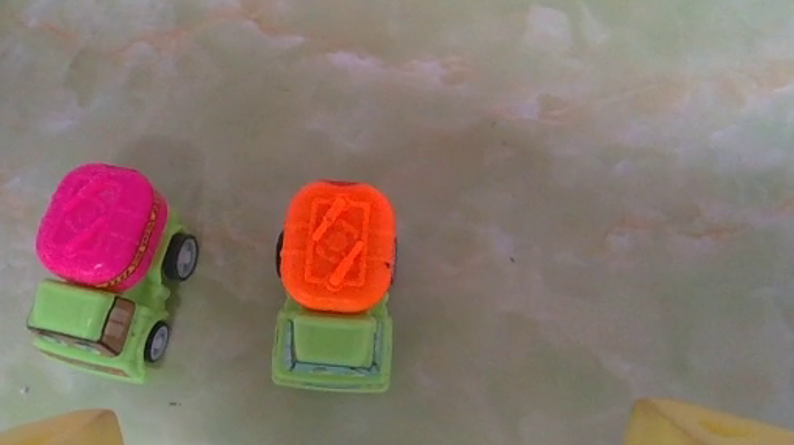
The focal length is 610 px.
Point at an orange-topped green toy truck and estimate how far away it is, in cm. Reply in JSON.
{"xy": [335, 256], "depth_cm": 13.3}
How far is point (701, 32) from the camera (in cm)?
17.6
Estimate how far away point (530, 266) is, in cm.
16.4
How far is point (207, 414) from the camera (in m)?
0.161
